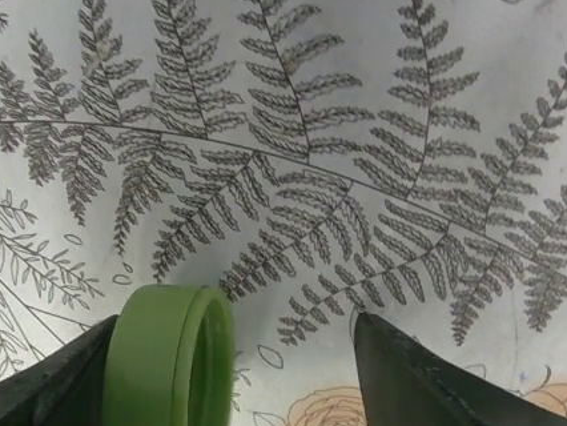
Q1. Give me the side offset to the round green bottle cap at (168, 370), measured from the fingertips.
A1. Left by 1.5 centimetres.

